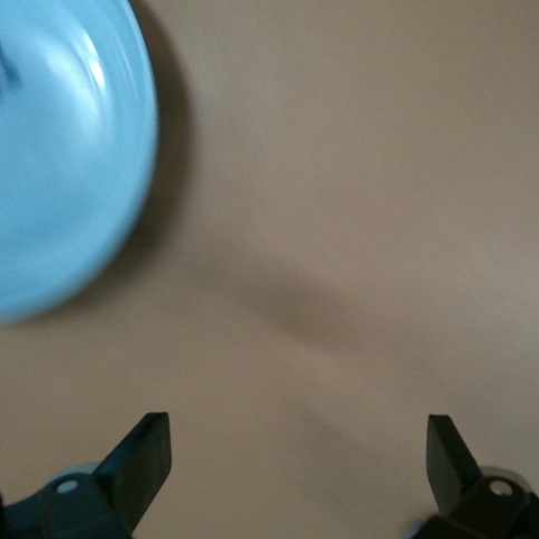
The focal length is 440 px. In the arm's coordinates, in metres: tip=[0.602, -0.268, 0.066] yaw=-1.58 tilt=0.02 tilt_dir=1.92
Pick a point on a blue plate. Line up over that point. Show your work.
Blue plate: pixel (61, 106)
Going straight down, the gripper lands at: (309, 376)
Offset right in the picture ~ -0.119 m
Offset up in the picture ~ 0.144 m
Picture right, in the arm's axes = (cos(yaw), sin(yaw)) = (cos(-1.58), sin(-1.58)) = (-0.009, -1.000)
Picture up, in the arm's axes = (-sin(yaw), cos(yaw)) = (1.000, -0.009)
Move = offset right * picture right + offset up * picture up = -0.119 * (-0.009, -1.000) + 0.144 * (1.000, -0.009) = (0.145, 0.118) m
Goal = tip + move = (0.602, -0.268) + (0.145, 0.118) = (0.747, -0.150) m
Length of the move = sqrt(0.145**2 + 0.118**2) = 0.187 m
Lined up to begin with (within 0.02 m)? 0.187 >= 0.02, so no
